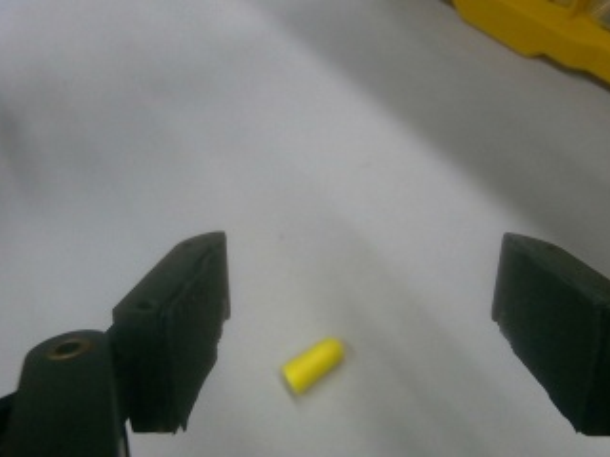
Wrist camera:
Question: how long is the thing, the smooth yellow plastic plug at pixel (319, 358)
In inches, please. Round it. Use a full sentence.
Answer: The longest measurement of the smooth yellow plastic plug at pixel (319, 358) is around 1 inch.

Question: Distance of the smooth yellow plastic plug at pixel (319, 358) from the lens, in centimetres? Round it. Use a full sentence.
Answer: In camera coordinates, the smooth yellow plastic plug at pixel (319, 358) has a depth of 15 centimetres.

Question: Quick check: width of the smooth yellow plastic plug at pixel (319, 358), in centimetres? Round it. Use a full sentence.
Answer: The smooth yellow plastic plug at pixel (319, 358) measures 1 centimetre across.

